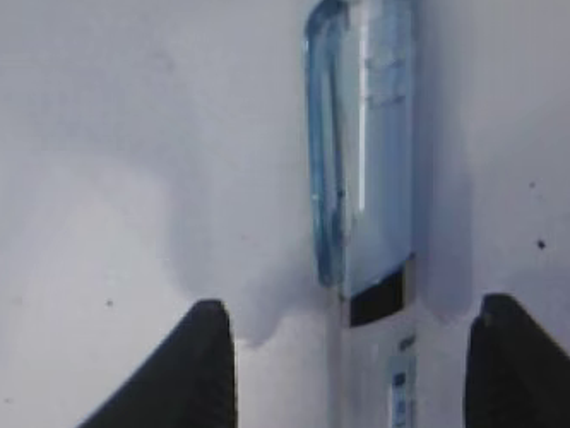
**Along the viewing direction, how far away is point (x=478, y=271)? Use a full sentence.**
Point (x=478, y=271) sits 128 mm from the camera.

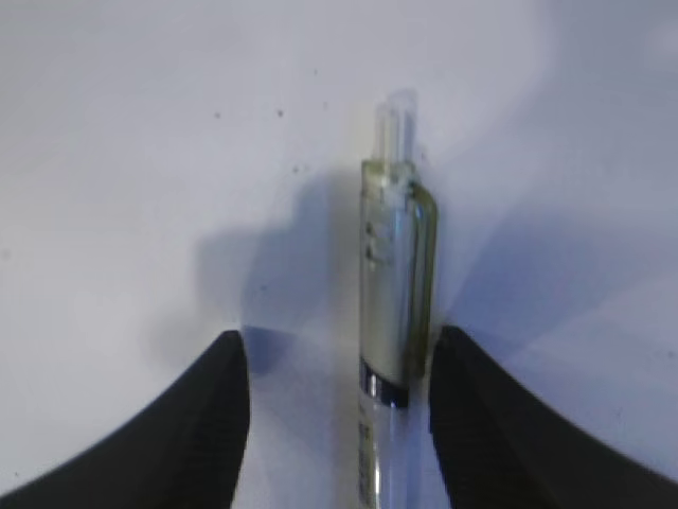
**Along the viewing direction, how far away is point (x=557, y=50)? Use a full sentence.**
Point (x=557, y=50) sits 101 mm from the camera.

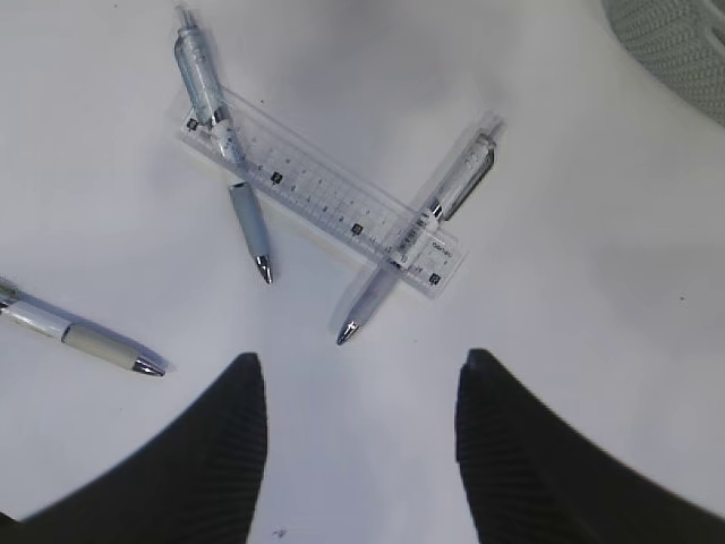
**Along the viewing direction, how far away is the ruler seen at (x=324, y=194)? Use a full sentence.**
The ruler seen at (x=324, y=194) sits 293 mm from the camera.

